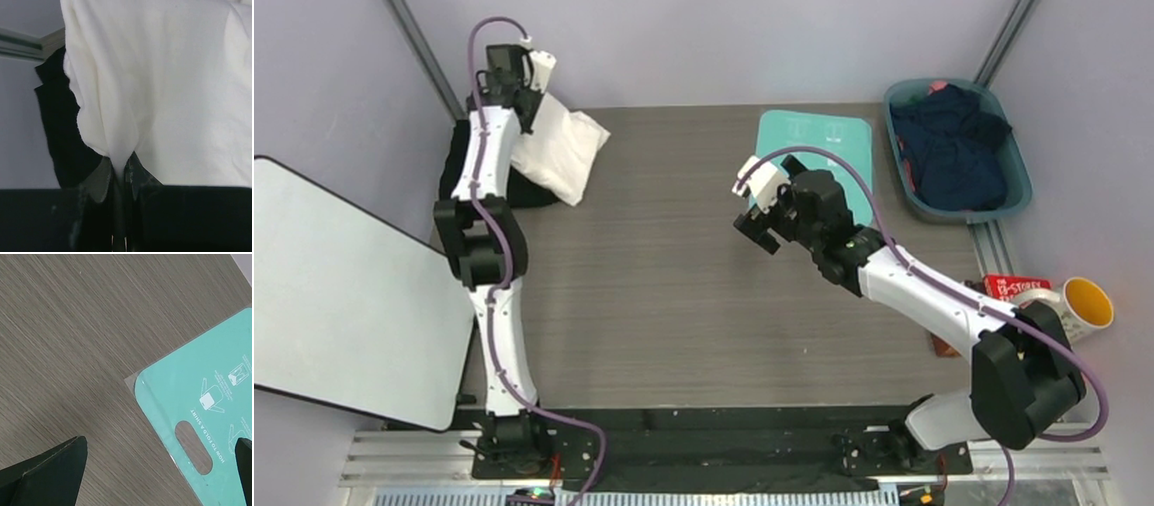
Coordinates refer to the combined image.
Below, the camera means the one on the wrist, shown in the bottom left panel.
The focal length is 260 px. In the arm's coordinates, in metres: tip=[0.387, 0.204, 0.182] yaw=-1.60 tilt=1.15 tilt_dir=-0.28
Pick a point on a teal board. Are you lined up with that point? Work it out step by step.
Teal board: pixel (229, 452)
Going straight down, the gripper lands at: (92, 454)
Error right in the picture ≈ 0.203 m
Error up in the picture ≈ 0.008 m
Picture right, in the arm's axes = (cos(yaw), sin(yaw)) = (cos(-1.60), sin(-1.60)) = (-0.029, -1.000)
Picture up, in the arm's axes = (-sin(yaw), cos(yaw)) = (1.000, -0.029)
Move = error right · picture right + error up · picture up = 0.203 · (-0.029, -1.000) + 0.008 · (1.000, -0.029) = (0.002, -0.203) m
Target = tip + move = (0.387, 0.204) + (0.002, -0.203) = (0.389, 0.001) m
Distance to move = √(0.002² + (-0.203)²) = 0.203 m
Lined up (within 0.02 m)? 0.203 ≥ 0.02, so no
